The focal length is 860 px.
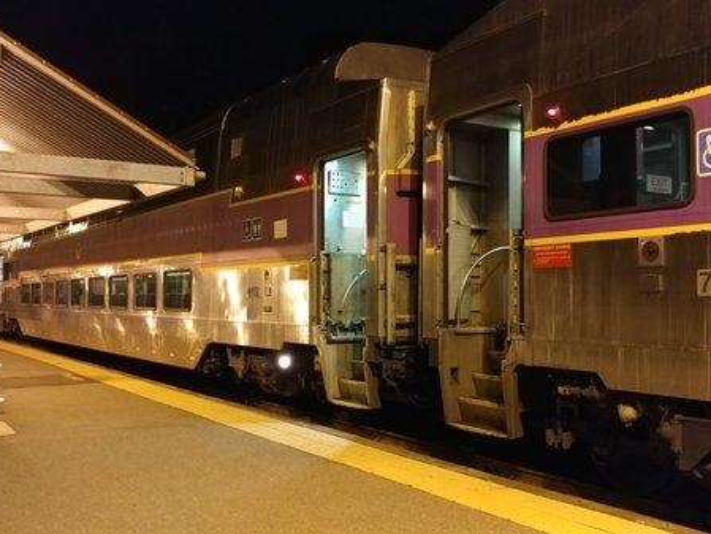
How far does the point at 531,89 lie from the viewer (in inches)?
242

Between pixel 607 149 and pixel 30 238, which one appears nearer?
pixel 607 149

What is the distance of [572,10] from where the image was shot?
19.4 ft

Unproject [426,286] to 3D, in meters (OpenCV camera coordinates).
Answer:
(0.61, 0.16, 7.34)

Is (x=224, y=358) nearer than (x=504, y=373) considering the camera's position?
No

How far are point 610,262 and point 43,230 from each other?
1779cm

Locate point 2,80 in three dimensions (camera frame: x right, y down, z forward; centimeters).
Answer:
(-390, -207, 952)

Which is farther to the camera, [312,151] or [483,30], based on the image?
[312,151]

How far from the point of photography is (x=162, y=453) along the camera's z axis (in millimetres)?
7201

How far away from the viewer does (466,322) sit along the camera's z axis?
23.7ft

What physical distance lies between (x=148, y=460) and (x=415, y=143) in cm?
376

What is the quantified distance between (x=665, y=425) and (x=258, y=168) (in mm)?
6297

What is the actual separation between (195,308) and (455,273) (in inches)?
209

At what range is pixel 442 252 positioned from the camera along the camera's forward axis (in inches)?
281

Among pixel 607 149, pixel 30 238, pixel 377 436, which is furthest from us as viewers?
pixel 30 238

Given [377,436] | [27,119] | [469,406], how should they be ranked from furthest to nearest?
[27,119] > [377,436] > [469,406]

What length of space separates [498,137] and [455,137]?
465mm

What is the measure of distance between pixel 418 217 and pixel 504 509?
326cm

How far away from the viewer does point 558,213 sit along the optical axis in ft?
19.3

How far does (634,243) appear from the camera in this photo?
5.29m

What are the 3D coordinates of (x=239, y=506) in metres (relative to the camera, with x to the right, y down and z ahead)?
(-0.75, 1.55, 5.57)

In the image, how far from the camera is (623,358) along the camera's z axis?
208 inches

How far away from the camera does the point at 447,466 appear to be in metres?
7.07
